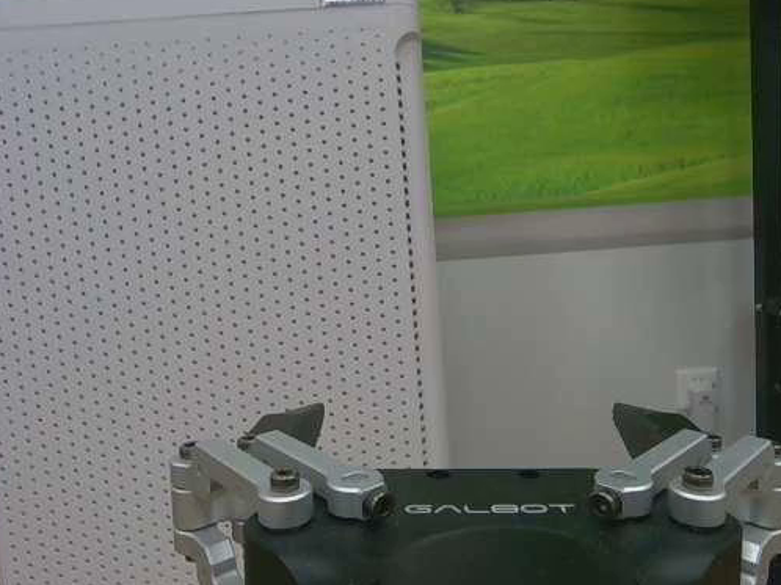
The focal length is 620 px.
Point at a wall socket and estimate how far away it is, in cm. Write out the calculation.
Position in the image: (698, 383)
Edge pixels: (678, 399), (719, 399)
Span in pixels = 719 - 678 = 41 px
True span ≈ 7.8 cm
Distance from the camera = focal length × true span / span in pixels = 620 × 7.8 / 41 = 118.0 cm
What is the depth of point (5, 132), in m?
0.686
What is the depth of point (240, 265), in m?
0.704
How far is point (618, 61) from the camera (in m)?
1.197
